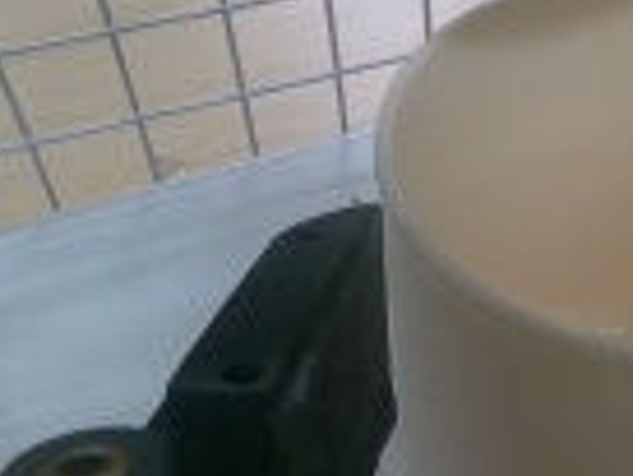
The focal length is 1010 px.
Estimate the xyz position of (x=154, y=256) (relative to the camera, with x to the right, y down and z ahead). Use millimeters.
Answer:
(-37, 4, 253)

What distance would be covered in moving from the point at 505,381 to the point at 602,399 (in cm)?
1.1

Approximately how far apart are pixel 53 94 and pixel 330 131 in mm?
88

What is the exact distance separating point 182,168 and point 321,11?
9.0 cm

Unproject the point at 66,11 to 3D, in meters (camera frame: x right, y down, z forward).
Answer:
(-0.081, -0.076, 0.361)

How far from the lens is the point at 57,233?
26.1 cm

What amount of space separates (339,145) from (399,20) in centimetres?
8.1

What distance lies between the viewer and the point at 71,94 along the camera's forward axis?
32.5 centimetres

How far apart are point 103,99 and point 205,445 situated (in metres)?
0.26

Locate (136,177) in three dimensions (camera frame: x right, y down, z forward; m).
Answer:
(-0.047, -0.017, 0.292)

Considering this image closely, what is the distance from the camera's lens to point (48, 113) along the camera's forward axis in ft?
1.05

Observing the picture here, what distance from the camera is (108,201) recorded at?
26.7 centimetres

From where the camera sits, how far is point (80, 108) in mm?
320

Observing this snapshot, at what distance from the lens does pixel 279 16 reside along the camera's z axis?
0.34 meters

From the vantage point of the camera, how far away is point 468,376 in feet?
0.36

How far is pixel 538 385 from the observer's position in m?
0.10

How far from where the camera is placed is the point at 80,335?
0.24 m
